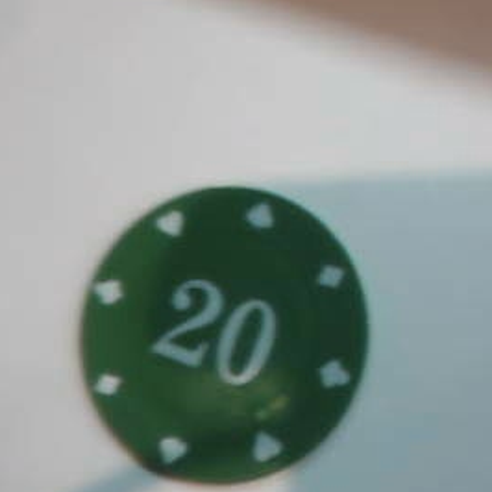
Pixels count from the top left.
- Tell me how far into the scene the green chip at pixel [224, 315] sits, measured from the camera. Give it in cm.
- The green chip at pixel [224, 315] sits about 11.1 centimetres away.
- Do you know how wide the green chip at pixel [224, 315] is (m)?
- Approximately 0.038 metres.
